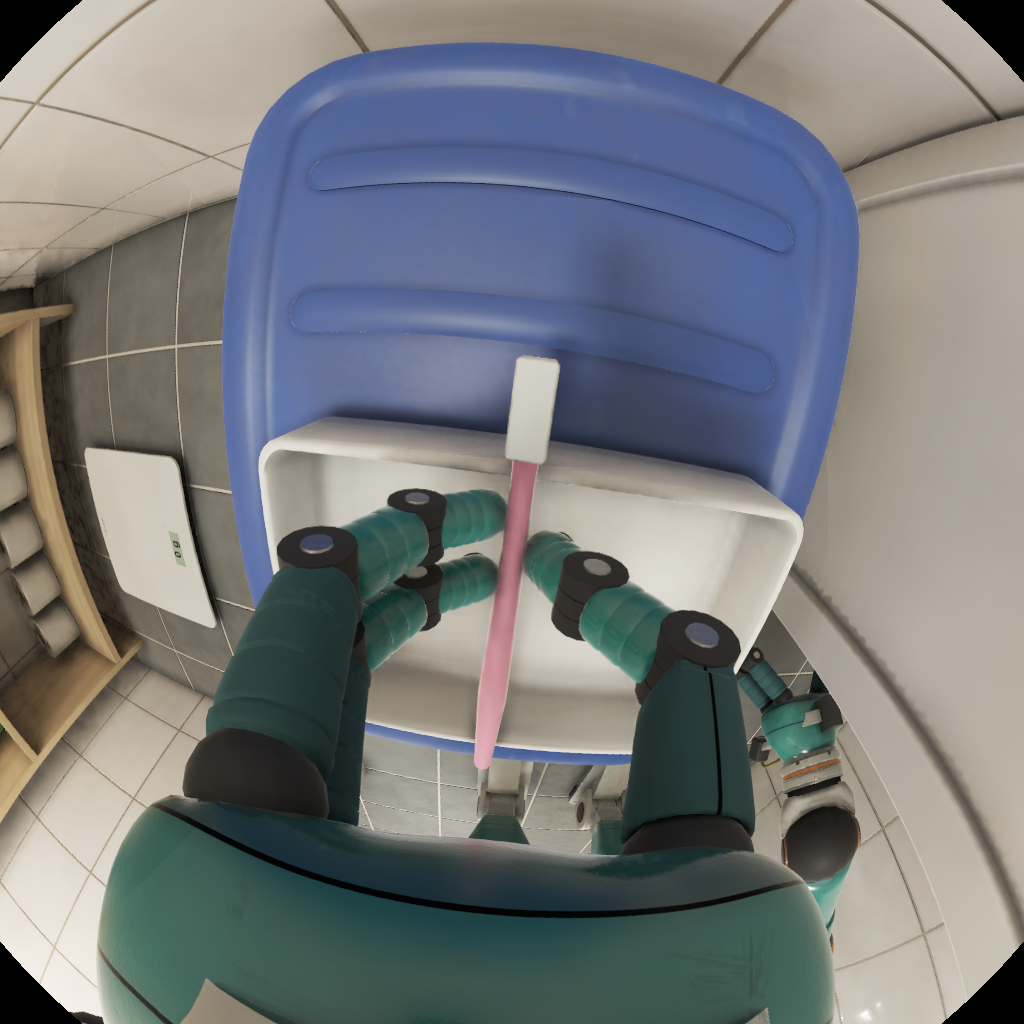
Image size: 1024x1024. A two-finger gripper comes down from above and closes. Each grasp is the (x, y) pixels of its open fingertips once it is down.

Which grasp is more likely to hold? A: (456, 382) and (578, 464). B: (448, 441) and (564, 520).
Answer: A

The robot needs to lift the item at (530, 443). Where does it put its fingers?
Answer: [[477, 391], [585, 407]]

